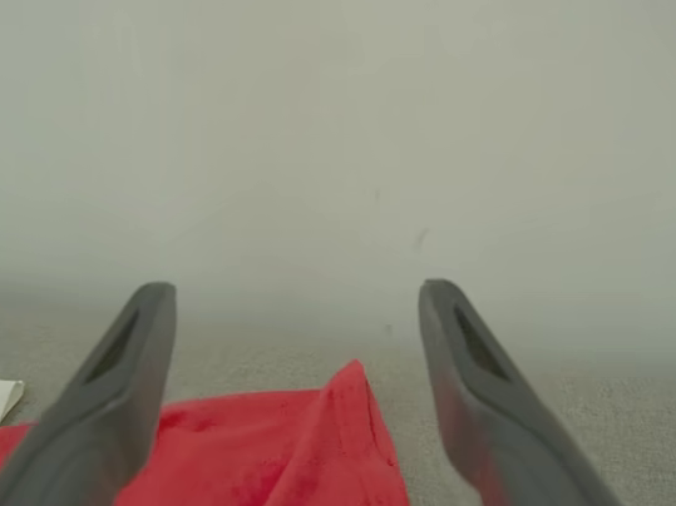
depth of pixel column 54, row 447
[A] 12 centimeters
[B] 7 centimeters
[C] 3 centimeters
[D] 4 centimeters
B
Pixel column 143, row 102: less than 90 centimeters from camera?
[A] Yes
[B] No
A
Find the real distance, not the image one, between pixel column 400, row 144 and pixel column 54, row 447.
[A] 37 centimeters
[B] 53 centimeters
A
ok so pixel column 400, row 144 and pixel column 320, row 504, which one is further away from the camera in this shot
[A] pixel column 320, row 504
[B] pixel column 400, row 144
B
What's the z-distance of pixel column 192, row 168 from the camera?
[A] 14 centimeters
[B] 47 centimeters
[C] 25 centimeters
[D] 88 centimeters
B
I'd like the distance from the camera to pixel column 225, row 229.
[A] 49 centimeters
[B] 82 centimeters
A
